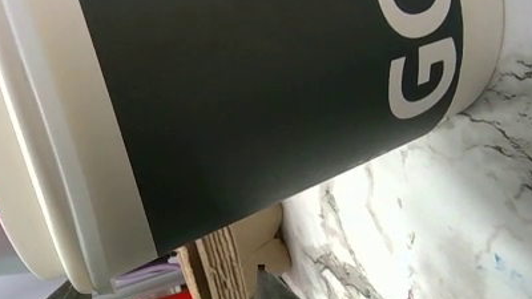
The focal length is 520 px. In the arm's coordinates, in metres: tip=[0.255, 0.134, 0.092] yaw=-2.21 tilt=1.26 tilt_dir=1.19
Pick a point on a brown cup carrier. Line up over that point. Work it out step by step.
Brown cup carrier: pixel (221, 262)
Spot straight below the gripper: (452, 190)
Offset right in the image ≈ -0.059 m
Offset up in the image ≈ -0.169 m
Image right, in the arm's axes = (cos(yaw), sin(yaw)) = (cos(-2.21), sin(-2.21)) = (-0.597, -0.803)
Image up, in the arm's axes = (-sin(yaw), cos(yaw)) = (0.803, -0.597)
Move = offset right × image right + offset up × image up = -0.059 × (-0.597, -0.803) + (-0.169) × (0.803, -0.597) = (-0.100, 0.148) m
New position = tip + move = (0.255, 0.134) + (-0.100, 0.148) = (0.155, 0.282) m
Distance to move = √((-0.100)² + 0.148²) = 0.179 m
Lined up already (within 0.02 m)? 0.179 ≥ 0.02, so no
